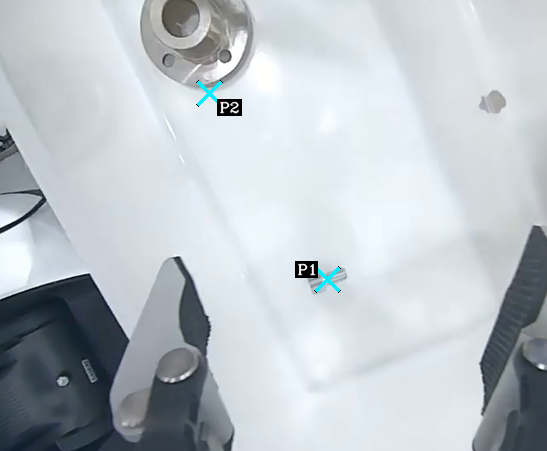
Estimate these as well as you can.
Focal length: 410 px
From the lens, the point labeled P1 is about 244 mm away.
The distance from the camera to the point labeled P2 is 244 mm.
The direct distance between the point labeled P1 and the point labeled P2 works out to 126 mm.
